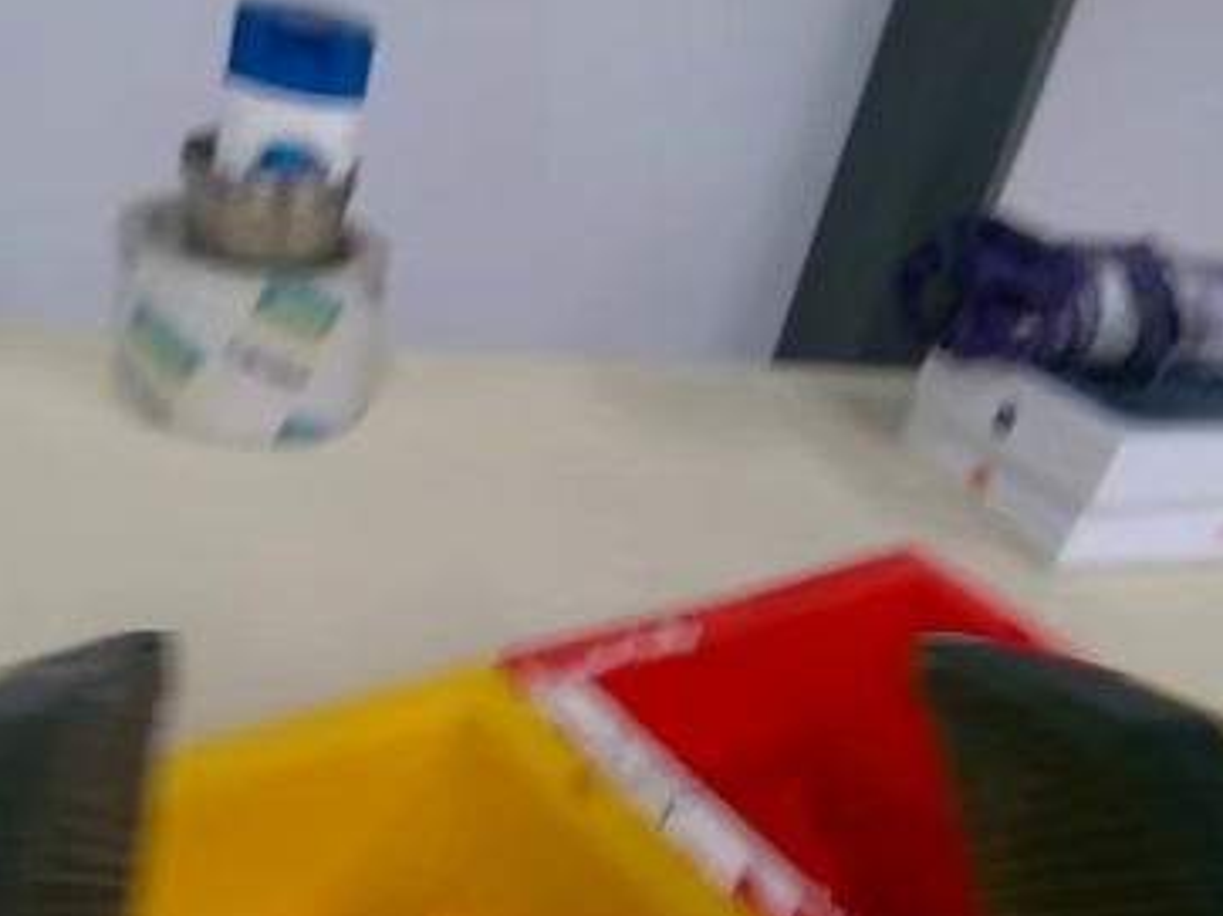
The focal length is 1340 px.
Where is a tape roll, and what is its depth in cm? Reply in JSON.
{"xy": [238, 356], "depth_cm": 43.9}
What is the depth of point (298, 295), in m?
0.436
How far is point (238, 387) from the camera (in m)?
0.443
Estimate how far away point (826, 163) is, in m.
0.937
